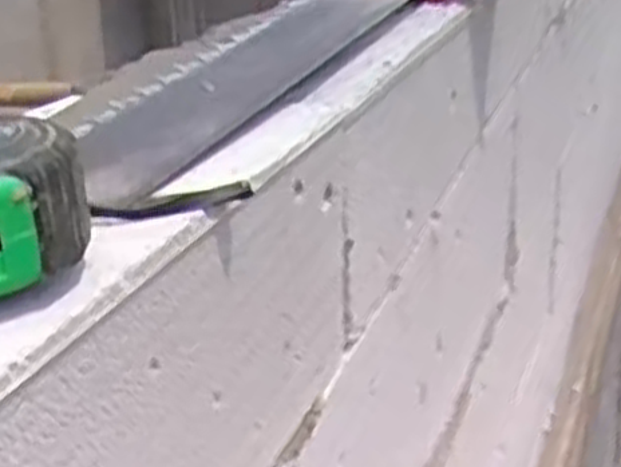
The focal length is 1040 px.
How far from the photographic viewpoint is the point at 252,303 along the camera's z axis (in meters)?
0.421

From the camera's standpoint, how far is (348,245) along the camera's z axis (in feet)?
1.744

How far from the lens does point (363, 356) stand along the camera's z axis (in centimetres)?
58.0

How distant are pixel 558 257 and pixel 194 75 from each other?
0.915 m

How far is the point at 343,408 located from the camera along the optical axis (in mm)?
564

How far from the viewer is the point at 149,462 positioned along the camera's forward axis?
35.6cm

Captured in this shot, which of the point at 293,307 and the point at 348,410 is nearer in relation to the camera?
the point at 293,307

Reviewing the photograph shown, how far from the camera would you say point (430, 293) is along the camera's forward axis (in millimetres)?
729

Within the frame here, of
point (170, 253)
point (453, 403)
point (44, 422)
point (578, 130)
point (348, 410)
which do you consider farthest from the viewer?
point (578, 130)

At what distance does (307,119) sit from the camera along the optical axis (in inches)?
18.71

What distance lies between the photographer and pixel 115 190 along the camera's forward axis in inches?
14.92

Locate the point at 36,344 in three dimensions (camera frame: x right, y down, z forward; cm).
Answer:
(-7.4, 3.0, 28.0)

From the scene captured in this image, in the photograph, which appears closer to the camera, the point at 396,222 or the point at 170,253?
the point at 170,253

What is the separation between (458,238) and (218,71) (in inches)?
12.60

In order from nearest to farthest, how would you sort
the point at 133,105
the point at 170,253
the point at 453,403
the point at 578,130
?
the point at 170,253, the point at 133,105, the point at 453,403, the point at 578,130

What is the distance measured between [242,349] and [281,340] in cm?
4.8

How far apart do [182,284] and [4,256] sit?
0.088m

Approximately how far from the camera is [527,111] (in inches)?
39.10

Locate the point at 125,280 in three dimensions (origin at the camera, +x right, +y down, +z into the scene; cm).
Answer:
(-5.7, 1.4, 31.9)

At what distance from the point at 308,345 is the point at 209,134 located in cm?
12.4

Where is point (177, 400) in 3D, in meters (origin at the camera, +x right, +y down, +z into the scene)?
(-0.048, 0.060, 0.372)

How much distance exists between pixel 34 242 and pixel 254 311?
155mm
